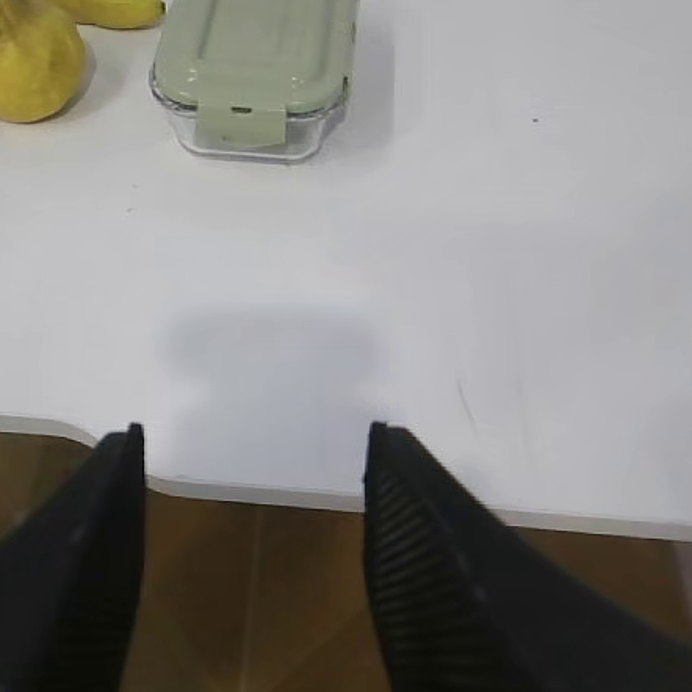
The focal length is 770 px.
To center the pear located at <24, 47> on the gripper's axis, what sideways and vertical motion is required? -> 11.7cm left and 3.2cm up.
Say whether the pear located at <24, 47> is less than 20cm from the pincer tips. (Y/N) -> N.
